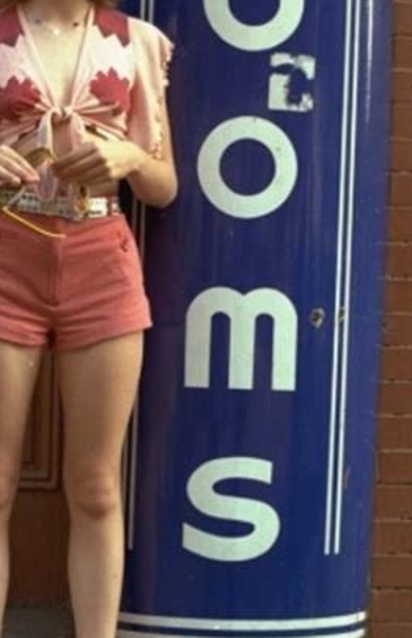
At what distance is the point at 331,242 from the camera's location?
4.14m

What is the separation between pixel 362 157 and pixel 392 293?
1.31 ft

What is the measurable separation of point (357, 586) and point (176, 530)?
1.66ft

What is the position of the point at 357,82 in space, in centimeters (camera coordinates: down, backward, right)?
(-58, -415, 37)

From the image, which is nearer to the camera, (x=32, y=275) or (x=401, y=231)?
(x=32, y=275)

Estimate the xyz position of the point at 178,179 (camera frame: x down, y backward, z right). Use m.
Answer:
(-0.33, -4.10, -0.07)

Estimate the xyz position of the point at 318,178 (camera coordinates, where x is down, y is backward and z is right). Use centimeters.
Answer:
(-34, -411, 27)

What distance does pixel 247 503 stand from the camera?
4130 millimetres

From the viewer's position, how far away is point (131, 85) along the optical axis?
3801mm

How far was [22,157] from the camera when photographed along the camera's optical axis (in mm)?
3629

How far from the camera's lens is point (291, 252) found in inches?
162

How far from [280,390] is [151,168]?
2.16ft

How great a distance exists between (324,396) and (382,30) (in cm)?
92

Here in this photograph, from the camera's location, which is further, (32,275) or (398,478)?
(398,478)

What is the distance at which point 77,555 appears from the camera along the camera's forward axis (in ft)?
12.4

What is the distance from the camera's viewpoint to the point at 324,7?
13.4 ft

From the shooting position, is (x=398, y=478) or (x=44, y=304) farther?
(x=398, y=478)

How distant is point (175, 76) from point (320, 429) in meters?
0.92

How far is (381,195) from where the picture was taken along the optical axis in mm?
4299

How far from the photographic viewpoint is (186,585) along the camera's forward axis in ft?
13.6

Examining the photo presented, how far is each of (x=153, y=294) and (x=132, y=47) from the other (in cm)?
63
